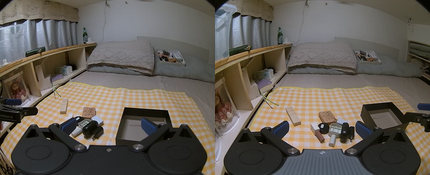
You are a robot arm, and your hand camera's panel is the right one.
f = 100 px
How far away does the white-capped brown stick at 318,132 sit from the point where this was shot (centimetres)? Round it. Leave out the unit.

37

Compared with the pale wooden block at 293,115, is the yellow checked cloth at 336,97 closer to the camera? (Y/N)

N

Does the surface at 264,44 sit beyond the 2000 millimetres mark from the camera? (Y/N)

N

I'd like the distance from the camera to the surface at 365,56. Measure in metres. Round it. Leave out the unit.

1.12

